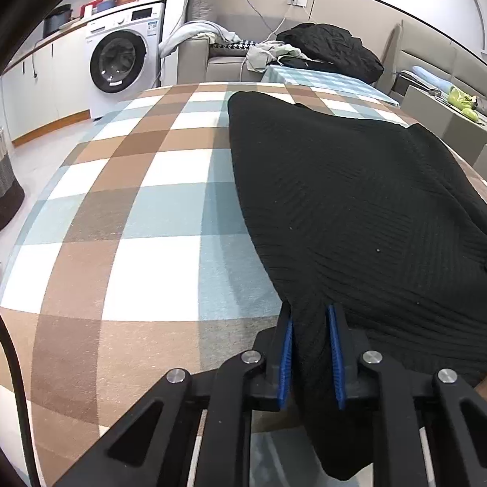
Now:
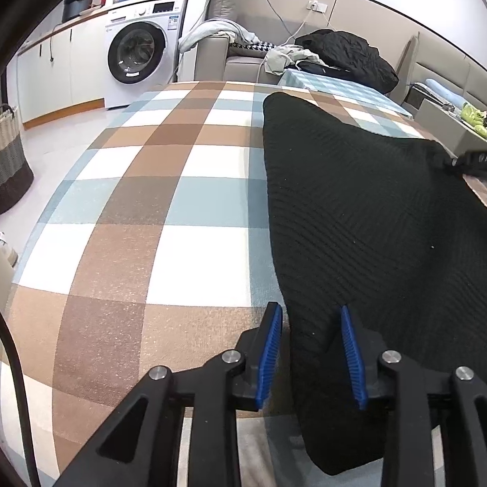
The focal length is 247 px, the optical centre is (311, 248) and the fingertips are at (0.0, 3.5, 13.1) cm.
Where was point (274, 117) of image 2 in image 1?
[238, 114]
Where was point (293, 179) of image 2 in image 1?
[258, 178]
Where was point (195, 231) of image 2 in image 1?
[150, 243]
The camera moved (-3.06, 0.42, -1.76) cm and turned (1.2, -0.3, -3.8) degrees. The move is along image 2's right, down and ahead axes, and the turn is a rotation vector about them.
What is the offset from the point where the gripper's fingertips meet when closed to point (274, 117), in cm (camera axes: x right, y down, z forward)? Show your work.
Same point in image 1: (238, 114)
Lens distortion: too large to triangulate
Depth by eye: about 27.8 cm
Right of the camera: about -4.6 cm
Down from the camera: about -16.5 cm
Offset = (right, down, depth) - fingertips = (-4.6, -16.5, 27.8) - (0.0, 3.5, 13.1) = (-4.6, -20.0, 14.7) cm
If I closed now, would that point be between the fingertips? no
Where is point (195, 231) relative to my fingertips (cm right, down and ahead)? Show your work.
Same point in image 1: (150, 243)
Lens distortion: too large to triangulate
Depth by eye: about 17.2 cm
Right of the camera: about -8.8 cm
Down from the camera: about -1.3 cm
Offset = (right, down, depth) - fingertips = (-8.8, -1.3, 17.2) - (0.0, 3.5, 13.1) = (-8.8, -4.8, 4.1) cm
If I closed now, would that point be between the fingertips? no
